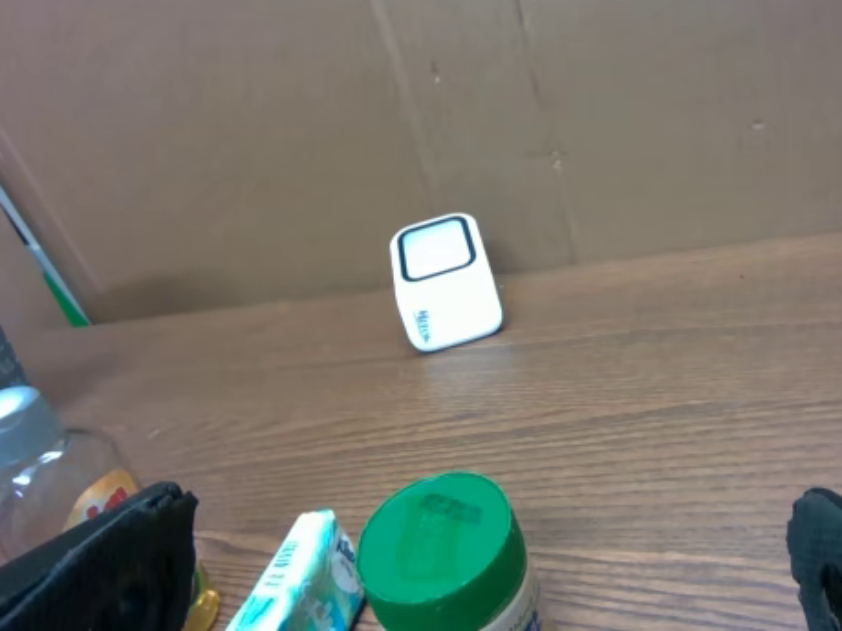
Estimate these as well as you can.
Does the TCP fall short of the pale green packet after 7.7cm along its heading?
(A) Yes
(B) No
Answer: (A) Yes
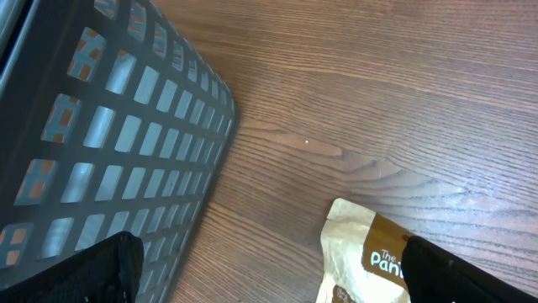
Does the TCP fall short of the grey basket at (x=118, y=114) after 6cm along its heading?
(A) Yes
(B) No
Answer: (A) Yes
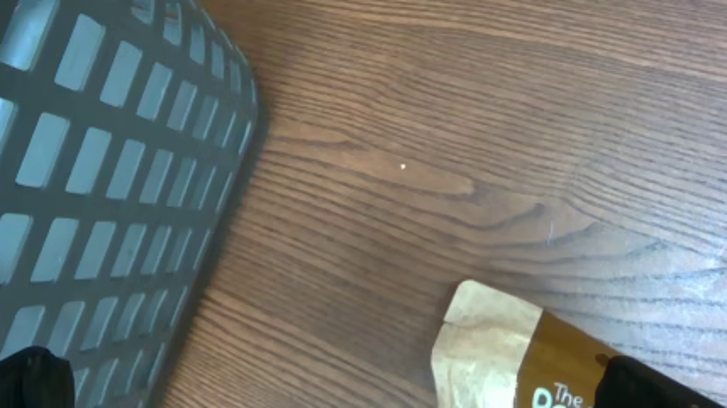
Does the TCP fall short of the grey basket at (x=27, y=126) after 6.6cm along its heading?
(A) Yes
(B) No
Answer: (A) Yes
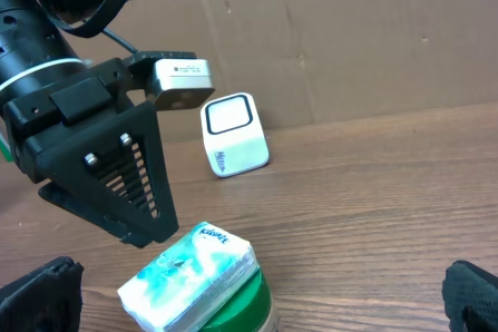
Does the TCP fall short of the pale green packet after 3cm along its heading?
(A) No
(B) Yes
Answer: (B) Yes
